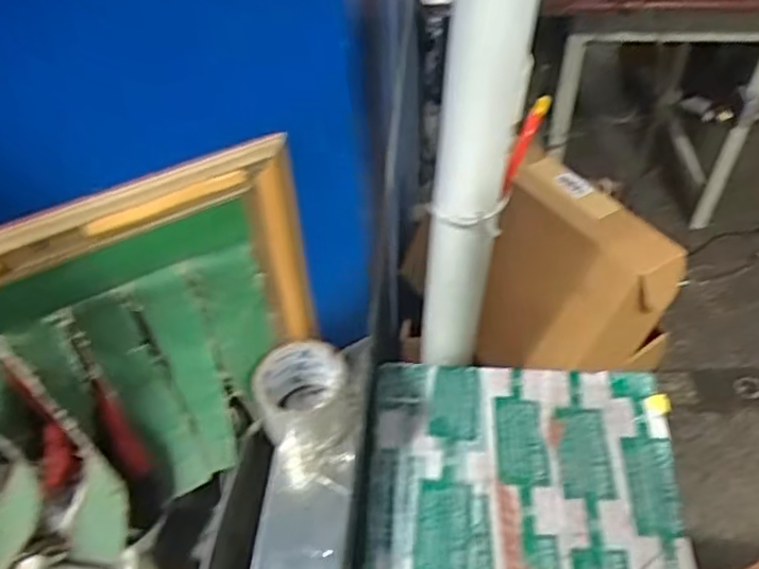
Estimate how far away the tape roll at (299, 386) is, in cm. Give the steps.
Edges: (280, 345), (280, 444)
Actual size ≈ 9.7 cm
Apparent size = 444 - 345 = 99 px
Focal length ≈ 680 px
Depth = focal length * actual size / apparent size = 680 * 9.7 / 99 = 66.6 cm
